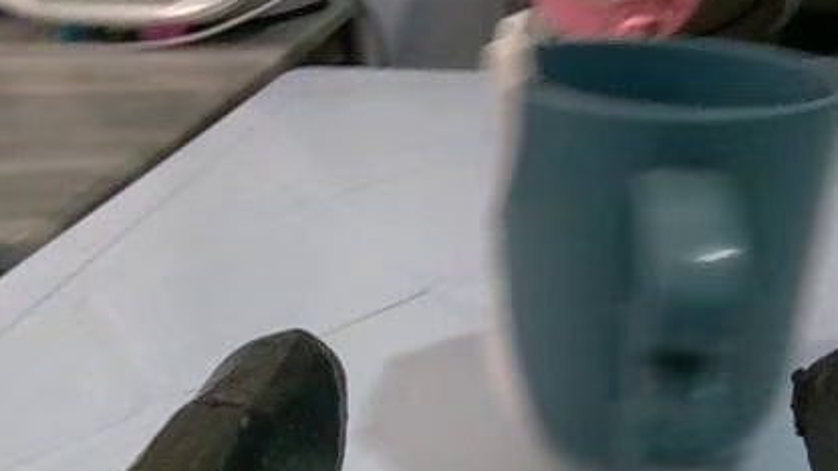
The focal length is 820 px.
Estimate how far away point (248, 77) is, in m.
0.632
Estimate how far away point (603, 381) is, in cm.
17.0
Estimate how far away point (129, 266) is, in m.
0.321
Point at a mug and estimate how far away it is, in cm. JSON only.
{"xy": [663, 260], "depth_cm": 14.7}
